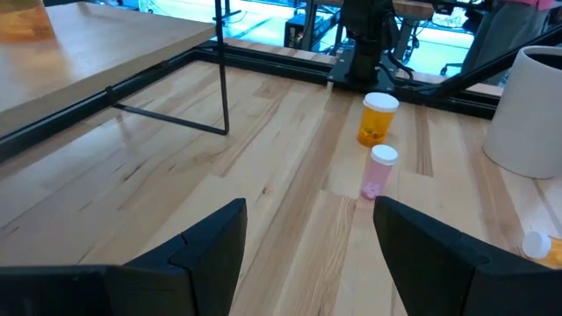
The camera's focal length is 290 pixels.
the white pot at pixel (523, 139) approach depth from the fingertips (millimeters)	253
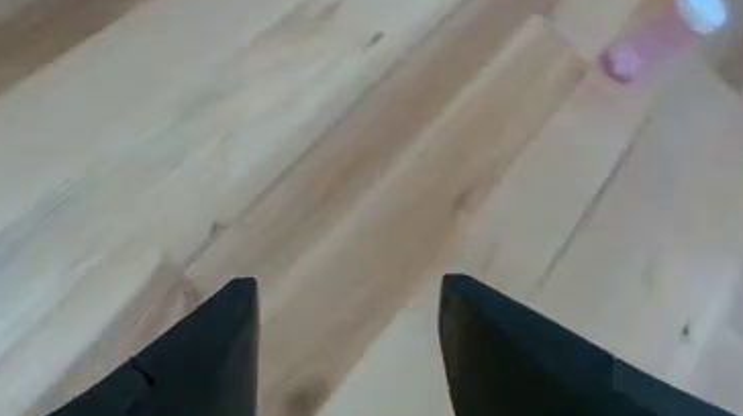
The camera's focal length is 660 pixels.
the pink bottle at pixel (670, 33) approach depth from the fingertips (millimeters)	260
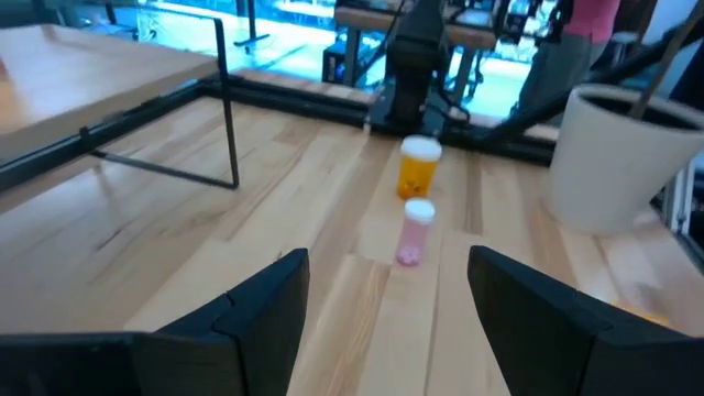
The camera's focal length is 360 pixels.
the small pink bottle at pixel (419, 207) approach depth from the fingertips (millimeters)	197
